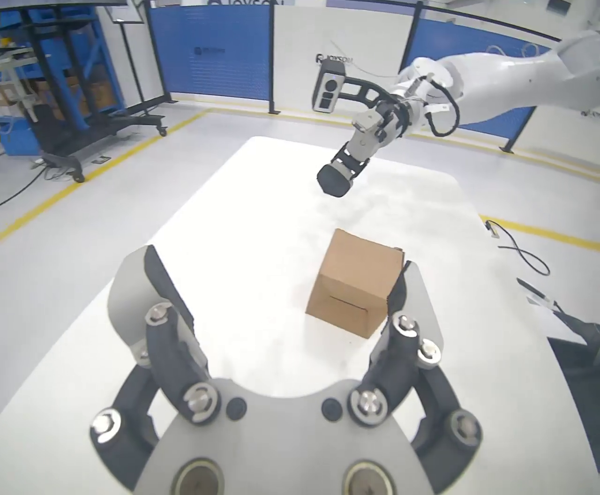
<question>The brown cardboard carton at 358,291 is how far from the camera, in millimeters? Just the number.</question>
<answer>221</answer>
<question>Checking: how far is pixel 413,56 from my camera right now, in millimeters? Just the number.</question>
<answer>2149</answer>
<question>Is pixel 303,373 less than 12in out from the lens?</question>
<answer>Yes.</answer>
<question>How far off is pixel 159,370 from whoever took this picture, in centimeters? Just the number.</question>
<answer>6.8</answer>
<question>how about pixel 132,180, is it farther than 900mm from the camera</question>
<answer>Yes.</answer>
